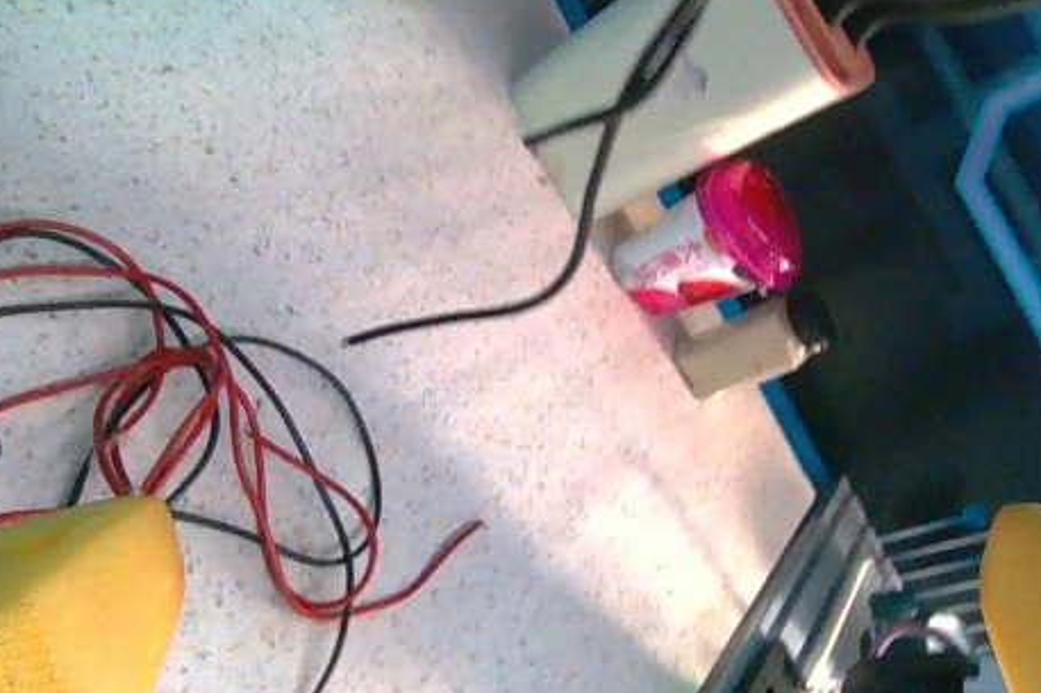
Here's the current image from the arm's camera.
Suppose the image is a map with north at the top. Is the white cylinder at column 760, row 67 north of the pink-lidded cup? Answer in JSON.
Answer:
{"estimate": "yes"}
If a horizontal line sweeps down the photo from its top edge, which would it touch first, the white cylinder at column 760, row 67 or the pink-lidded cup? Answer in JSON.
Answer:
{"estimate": "the white cylinder"}
